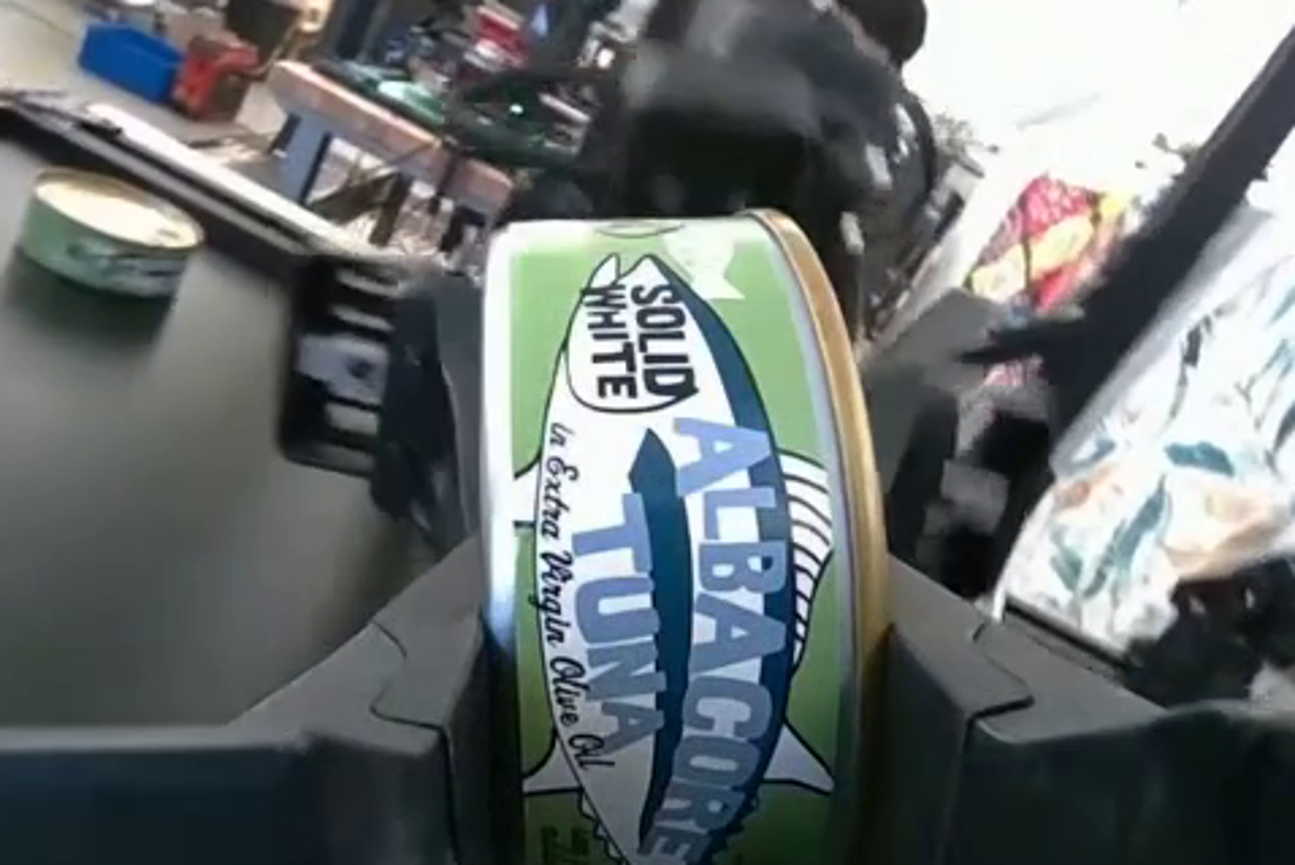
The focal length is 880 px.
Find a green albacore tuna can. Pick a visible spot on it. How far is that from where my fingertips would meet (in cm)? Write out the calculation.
Where the fingertips would meet: at (659, 557), depth ~ 11.0 cm
Green albacore tuna can: at (684, 532), depth ~ 7.8 cm
Forward = object depth - fingertip depth = 7.8 - 11.0 = -3.2 cm
Right of the fingertips ~ -0.1 cm
Down from the fingertips ~ -0.8 cm
Distance = sqrt(forward**2 + right**2 + down**2) = sqrt((-3.2)**2 + (-0.1)**2 + (-0.8)**2) = 3.3 cm
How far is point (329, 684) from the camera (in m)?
0.063
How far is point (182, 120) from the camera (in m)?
3.726
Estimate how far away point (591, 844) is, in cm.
7.9
